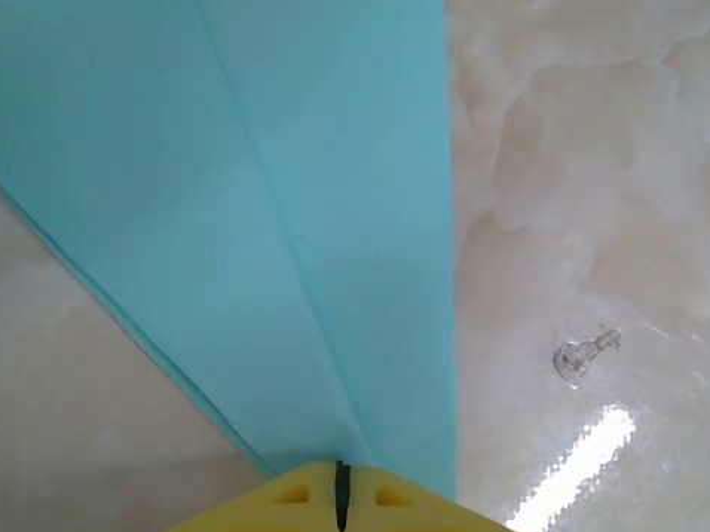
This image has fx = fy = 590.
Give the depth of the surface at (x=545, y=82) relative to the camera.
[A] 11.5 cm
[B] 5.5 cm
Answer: [A]
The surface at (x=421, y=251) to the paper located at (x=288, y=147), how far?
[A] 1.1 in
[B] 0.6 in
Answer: [A]
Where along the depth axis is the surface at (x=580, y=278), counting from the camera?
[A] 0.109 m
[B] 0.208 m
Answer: [A]
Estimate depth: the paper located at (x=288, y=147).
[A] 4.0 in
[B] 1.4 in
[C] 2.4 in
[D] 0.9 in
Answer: [A]
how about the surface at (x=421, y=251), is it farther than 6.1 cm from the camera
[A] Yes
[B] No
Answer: [A]
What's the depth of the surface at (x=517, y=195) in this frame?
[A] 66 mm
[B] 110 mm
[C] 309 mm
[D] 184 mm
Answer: [B]
